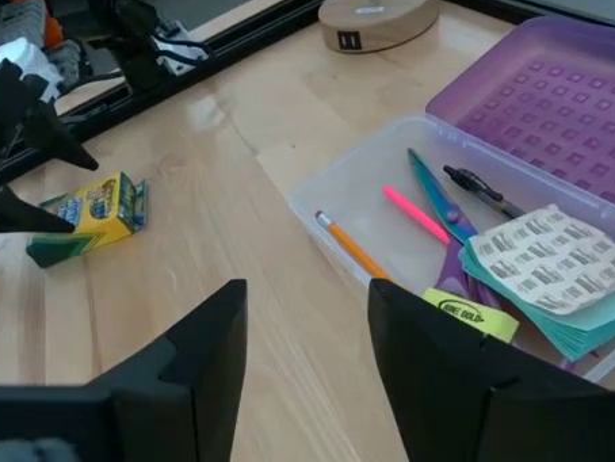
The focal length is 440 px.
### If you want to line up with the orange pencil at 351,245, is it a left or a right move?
right

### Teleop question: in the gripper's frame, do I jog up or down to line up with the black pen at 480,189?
down

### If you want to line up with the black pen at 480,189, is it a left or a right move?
right

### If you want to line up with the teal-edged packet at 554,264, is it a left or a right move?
right

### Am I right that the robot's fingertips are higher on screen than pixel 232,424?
yes

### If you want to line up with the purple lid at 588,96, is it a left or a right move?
right

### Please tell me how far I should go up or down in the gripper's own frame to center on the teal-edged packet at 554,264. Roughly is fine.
50 mm down

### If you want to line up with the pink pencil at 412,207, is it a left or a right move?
right

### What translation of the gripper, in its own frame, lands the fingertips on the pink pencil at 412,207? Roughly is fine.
96 mm right, then 48 mm down, then 206 mm forward

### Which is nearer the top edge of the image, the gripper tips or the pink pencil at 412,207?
the pink pencil at 412,207

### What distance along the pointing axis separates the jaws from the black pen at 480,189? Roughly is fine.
203 mm

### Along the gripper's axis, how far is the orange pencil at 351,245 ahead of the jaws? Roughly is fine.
196 mm

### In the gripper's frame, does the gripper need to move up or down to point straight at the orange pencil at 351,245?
down

